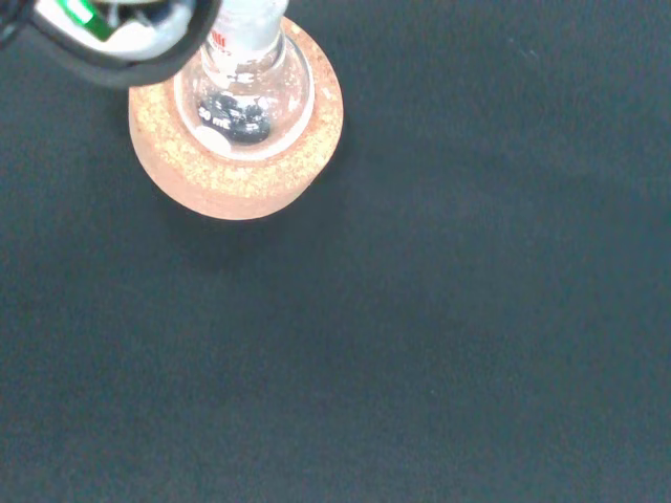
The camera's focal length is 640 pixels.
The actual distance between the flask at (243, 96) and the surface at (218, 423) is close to 11.9 cm.
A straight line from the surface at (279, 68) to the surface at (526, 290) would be 15.1 cm long.
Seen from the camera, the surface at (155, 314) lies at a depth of 23.8 cm.
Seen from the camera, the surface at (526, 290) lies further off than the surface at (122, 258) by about 5.2 cm.
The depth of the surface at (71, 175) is 24.0 cm.
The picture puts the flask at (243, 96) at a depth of 22.2 cm.
